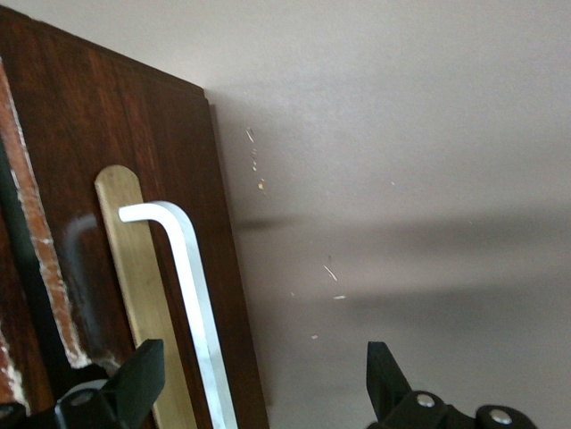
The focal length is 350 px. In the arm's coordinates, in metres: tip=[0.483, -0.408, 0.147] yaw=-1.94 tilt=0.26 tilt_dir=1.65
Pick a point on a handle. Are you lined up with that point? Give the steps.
Handle: pixel (192, 295)
Spot straight below the gripper: (317, 253)
Gap right in the picture: about -0.038 m
Gap up in the picture: about 0.024 m (as if seen from straight overhead; perspective puts the point's pixel below the landing spot)
Picture right, in the arm's axes = (cos(yaw), sin(yaw)) = (cos(-1.94), sin(-1.94)) = (-0.361, -0.933)
Picture up, in the arm's axes = (-sin(yaw), cos(yaw)) = (0.933, -0.361)
Move = gap right * picture right + gap up * picture up = -0.038 * (-0.361, -0.933) + 0.024 * (0.933, -0.361) = (0.036, 0.027) m
Goal = tip + move = (0.483, -0.408) + (0.036, 0.027) = (0.519, -0.381) m
Distance to move = sqrt(0.036^2 + 0.027^2) = 0.045 m
Lined up (within 0.02 m)? 0.045 >= 0.02, so no
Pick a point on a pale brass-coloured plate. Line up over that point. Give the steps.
Pale brass-coloured plate: pixel (134, 286)
Spot straight below the gripper: (317, 253)
Gap right in the picture: about -0.066 m
Gap up in the picture: about 0.029 m (as if seen from straight overhead; perspective puts the point's pixel below the landing spot)
Picture right, in the arm's axes = (cos(yaw), sin(yaw)) = (cos(-1.94), sin(-1.94)) = (-0.361, -0.933)
Picture up, in the arm's axes = (-sin(yaw), cos(yaw)) = (0.933, -0.361)
Move = gap right * picture right + gap up * picture up = -0.066 * (-0.361, -0.933) + 0.029 * (0.933, -0.361) = (0.051, 0.051) m
Goal = tip + move = (0.483, -0.408) + (0.051, 0.051) = (0.534, -0.357) m
Distance to move = sqrt(0.051^2 + 0.051^2) = 0.072 m
Lined up before moving (within 0.02 m)? 0.072 >= 0.02, so no
